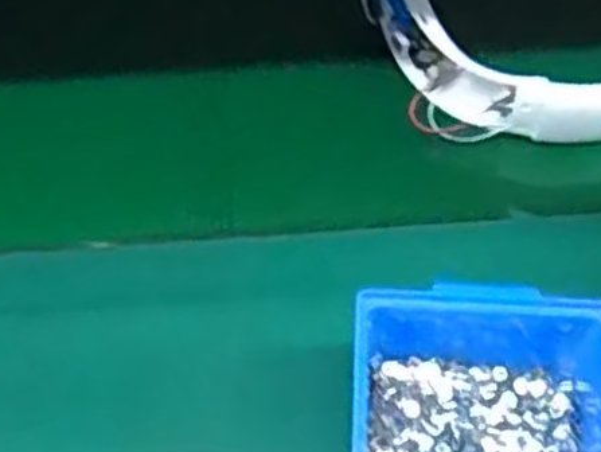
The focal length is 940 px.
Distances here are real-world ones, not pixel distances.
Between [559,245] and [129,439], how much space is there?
25.8 centimetres

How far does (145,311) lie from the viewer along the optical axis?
1.656 ft

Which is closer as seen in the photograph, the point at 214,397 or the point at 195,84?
the point at 214,397

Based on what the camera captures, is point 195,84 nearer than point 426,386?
No

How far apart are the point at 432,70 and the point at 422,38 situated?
0.068 ft

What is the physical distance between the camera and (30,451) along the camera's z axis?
1.552 ft

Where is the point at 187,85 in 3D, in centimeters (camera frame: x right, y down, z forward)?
(-7.5, -9.2, 63.8)

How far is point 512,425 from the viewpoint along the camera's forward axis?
0.46 m

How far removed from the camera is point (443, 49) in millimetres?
600

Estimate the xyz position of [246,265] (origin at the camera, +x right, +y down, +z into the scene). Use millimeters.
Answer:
(-29, 22, 510)

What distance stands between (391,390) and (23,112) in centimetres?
33.1

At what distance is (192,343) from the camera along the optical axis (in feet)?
1.62

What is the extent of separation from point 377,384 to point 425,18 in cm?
25.0

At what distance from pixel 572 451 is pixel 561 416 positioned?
0.065ft

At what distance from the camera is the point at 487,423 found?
1.520ft

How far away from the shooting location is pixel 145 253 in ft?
1.72

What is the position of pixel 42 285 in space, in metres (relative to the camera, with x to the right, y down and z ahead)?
(-0.142, 0.033, 0.517)

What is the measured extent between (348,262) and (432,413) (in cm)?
9.2

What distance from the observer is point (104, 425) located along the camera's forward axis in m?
0.48

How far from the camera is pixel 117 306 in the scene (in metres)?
0.51
